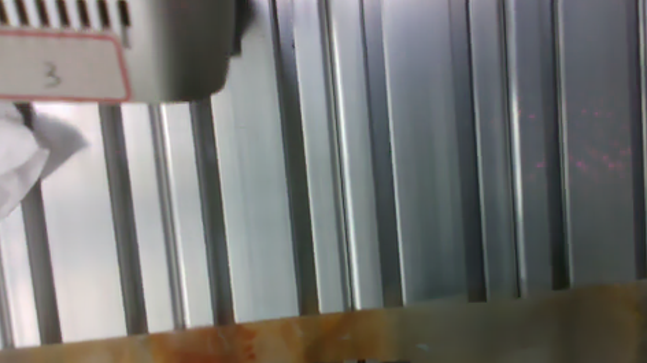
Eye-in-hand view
Tell me the distance from the camera to the spot at pixel (550,274). (in centimetres) Answer: 28.5 cm
Tell me the distance from the camera to the spot at pixel (531,45). (in centimetres) Answer: 27.7 cm
Tell me the distance from the camera to the spot at pixel (217,39). (in centimetres) Answer: 10.6 cm
